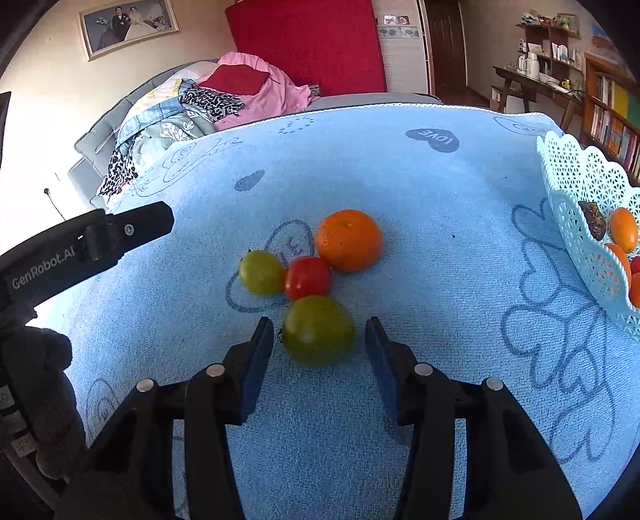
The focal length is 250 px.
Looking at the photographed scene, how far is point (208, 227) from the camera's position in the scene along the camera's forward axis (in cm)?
21.0

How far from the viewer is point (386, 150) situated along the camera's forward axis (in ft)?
0.77

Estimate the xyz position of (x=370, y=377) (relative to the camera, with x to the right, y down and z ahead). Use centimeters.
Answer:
(2.6, 5.6, 10.9)

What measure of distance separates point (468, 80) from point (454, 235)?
17.575 ft

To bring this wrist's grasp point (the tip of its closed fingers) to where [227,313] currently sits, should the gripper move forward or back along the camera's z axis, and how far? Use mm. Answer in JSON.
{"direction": "forward", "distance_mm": 21}

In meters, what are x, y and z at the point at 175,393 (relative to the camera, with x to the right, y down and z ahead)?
(-0.048, 0.045, 0.065)

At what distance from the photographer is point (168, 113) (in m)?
0.81

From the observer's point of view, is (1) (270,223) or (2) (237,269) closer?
(2) (237,269)

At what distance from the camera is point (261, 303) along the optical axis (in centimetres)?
15.0

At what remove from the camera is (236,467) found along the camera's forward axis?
88 mm

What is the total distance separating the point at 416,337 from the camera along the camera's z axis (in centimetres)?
11.6

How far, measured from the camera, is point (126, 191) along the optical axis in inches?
13.81

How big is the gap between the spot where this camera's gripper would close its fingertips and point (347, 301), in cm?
2.3

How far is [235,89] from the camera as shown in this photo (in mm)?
1259

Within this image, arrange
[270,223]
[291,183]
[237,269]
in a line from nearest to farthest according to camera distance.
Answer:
[237,269] → [270,223] → [291,183]

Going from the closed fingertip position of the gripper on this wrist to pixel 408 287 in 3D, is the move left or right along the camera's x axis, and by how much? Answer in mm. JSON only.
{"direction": "right", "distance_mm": 51}

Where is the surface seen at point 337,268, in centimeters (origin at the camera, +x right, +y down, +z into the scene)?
(1.2, 0.3, 14.0)

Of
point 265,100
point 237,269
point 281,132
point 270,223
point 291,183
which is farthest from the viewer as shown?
point 265,100

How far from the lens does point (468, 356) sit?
0.332 ft

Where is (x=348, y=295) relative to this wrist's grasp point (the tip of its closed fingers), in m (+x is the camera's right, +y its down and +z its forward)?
(0.017, -0.017, 0.010)

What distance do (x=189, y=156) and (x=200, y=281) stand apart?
0.979 ft

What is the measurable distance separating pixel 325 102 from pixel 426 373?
210.0 cm

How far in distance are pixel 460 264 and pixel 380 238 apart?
55mm

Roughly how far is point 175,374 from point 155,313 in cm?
5.8

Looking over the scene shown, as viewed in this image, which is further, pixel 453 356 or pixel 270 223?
pixel 270 223

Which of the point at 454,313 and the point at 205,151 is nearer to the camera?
the point at 454,313

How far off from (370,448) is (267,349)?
0.222 feet
